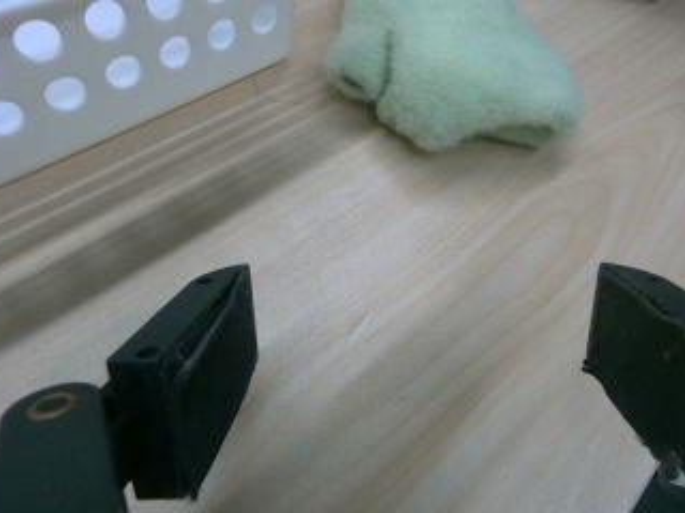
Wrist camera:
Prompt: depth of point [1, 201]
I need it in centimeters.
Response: 13.0 cm

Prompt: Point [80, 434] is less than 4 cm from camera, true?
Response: no

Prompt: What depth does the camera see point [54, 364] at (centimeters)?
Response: 11.2 cm

